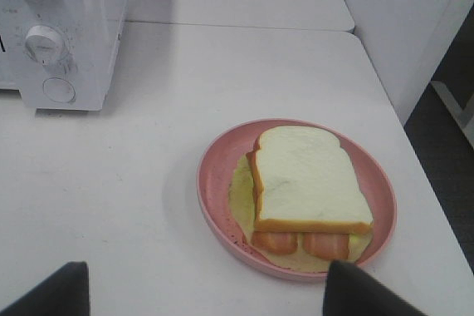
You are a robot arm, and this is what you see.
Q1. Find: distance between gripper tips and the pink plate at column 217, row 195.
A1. roughly 12.7 in

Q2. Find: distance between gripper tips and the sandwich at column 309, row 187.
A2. roughly 11.8 in

